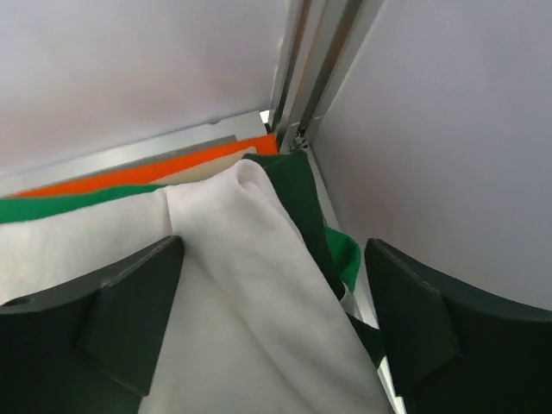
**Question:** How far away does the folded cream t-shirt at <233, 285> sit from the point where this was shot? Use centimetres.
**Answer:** 13.7

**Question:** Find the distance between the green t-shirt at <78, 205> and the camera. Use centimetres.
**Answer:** 15.4

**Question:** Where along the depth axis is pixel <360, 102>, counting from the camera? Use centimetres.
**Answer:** 17.6

